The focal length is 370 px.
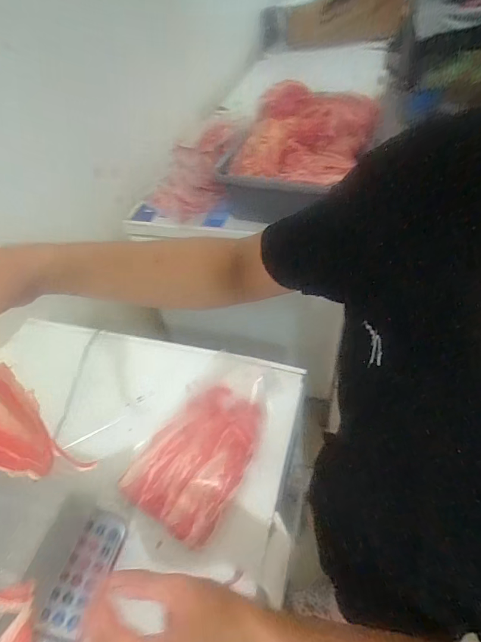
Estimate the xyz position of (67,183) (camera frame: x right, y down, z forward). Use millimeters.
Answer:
(-490, -390, 1056)

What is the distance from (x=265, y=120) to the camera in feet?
3.176

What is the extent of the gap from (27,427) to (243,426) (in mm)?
341

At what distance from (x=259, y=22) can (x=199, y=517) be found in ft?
6.991

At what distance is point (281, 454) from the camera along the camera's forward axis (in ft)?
1.957

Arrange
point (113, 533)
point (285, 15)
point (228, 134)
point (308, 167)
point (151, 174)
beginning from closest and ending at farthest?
point (113, 533)
point (308, 167)
point (228, 134)
point (151, 174)
point (285, 15)

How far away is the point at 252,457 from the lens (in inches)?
22.84

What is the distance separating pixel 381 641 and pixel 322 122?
96.4cm

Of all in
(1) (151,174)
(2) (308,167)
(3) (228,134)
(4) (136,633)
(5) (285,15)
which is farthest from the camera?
(5) (285,15)

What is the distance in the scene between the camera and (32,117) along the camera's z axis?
2.744 feet

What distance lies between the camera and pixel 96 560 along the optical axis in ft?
1.583

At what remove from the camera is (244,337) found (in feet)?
4.020

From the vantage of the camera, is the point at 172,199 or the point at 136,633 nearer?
the point at 136,633

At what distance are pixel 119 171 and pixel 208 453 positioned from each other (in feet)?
2.928

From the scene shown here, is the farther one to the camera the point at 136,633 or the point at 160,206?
the point at 160,206

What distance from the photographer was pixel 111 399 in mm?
797

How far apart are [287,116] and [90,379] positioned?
31.16 inches

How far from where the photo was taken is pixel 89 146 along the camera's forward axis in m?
0.953

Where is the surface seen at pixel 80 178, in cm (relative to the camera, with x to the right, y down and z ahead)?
(-45.7, -40.6, 106.1)

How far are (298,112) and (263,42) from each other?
1.259 metres

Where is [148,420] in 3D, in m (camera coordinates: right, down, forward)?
(-0.169, 0.183, 0.685)

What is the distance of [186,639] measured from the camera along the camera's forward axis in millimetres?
310

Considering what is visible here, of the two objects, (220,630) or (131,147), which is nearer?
(220,630)
